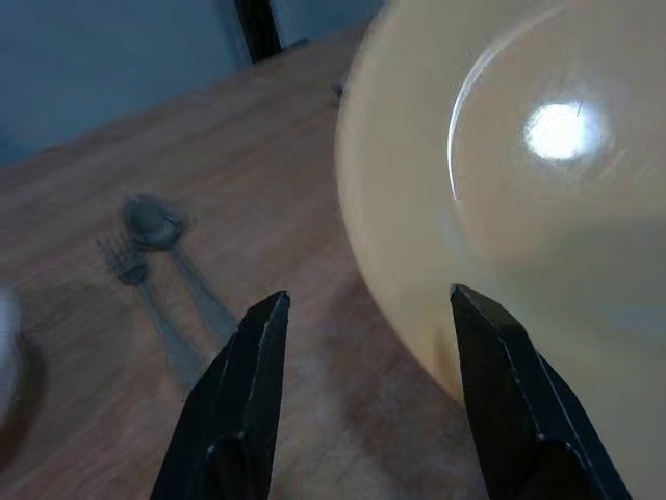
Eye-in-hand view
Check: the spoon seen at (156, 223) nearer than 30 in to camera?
yes

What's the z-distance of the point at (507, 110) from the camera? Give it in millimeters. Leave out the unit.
144

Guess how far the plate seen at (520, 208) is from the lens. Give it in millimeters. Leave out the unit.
138

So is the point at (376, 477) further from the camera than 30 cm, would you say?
no

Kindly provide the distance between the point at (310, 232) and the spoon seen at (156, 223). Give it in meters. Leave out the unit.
0.124

